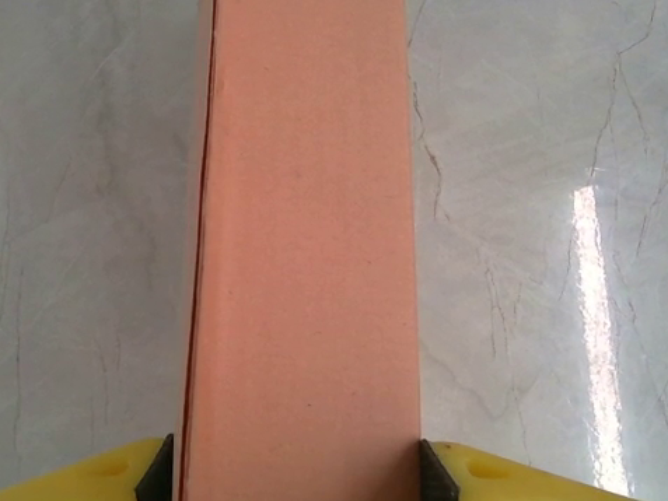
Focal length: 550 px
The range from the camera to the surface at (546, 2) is 9.2 inches.
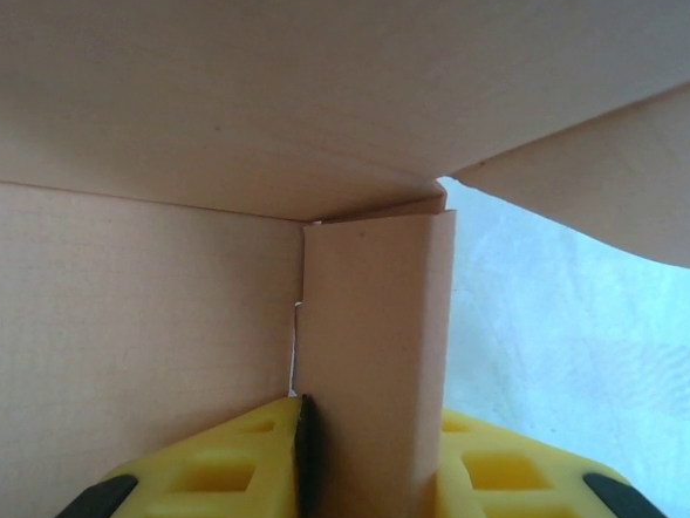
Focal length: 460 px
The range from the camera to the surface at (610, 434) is 7.5 inches.
